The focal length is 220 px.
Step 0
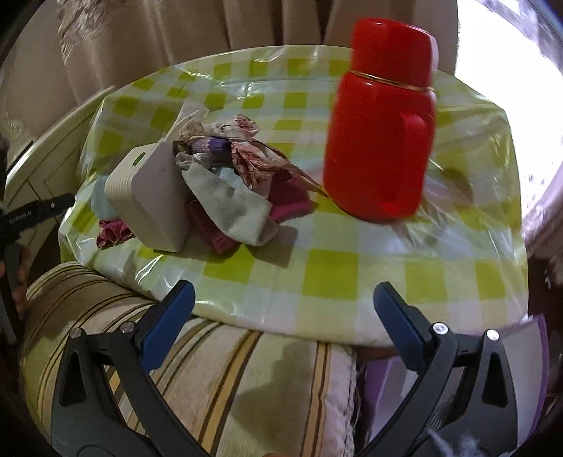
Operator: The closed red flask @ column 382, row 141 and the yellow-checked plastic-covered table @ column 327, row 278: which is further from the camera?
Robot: yellow-checked plastic-covered table
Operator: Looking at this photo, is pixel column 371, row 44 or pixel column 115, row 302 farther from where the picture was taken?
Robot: pixel column 115, row 302
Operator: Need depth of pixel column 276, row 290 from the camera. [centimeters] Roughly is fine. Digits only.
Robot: 21
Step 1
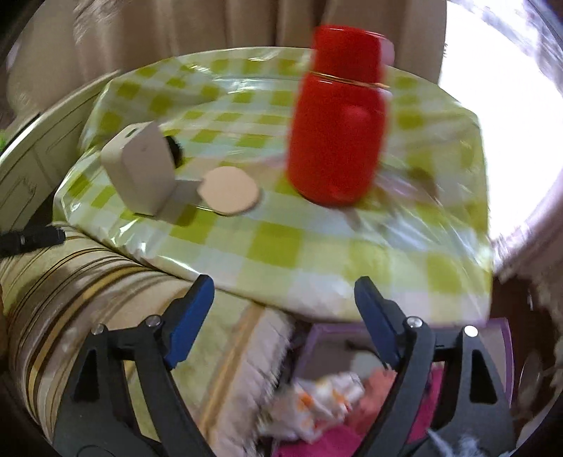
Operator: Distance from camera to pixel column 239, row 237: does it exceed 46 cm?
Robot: No.
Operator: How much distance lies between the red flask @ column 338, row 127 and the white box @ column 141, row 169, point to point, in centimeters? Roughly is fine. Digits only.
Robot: 24
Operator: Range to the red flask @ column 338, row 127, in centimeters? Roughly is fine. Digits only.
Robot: 21
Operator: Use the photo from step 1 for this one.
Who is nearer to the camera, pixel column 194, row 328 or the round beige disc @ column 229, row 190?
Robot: pixel column 194, row 328
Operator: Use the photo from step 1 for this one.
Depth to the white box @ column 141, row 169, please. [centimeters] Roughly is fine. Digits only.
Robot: 22
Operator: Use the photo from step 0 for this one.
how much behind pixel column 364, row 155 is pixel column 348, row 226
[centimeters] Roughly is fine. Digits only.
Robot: 5
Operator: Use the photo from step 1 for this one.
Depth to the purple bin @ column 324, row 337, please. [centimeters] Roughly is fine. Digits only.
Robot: 18
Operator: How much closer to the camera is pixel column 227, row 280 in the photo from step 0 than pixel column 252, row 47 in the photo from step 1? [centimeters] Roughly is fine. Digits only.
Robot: 28
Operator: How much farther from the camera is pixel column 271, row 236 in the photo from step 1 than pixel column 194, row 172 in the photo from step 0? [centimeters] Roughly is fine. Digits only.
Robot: 5
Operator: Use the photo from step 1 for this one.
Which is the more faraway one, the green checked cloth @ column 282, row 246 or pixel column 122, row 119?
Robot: pixel column 122, row 119
